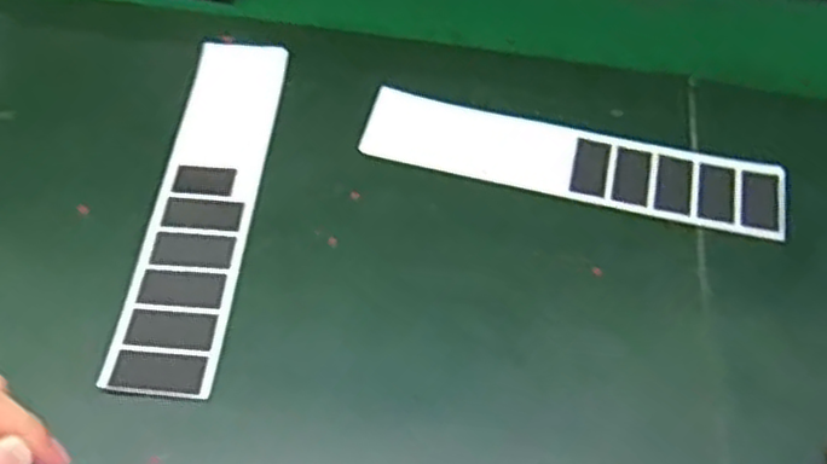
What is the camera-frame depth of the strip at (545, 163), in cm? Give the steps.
Edges: (367, 120), (787, 206)
Physical size across the view ≈ 27.8 cm
Apparent size = √((787 − 367)² + (206 − 120)²) = 429 px
Focal length ≈ 850 px
Depth = focal length × physical size ÷ apparent size = 850 × 27.8 ÷ 429 = 55.1 cm
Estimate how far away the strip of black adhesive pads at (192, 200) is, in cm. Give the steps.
Edges: (242, 43), (150, 396)
Physical size across the view ≈ 22.6 cm
Apparent size = √((242 − 150)² + (396 − 43)²) = 365 px
Depth = focal length × physical size ÷ apparent size = 850 × 22.6 ÷ 365 = 52.6 cm
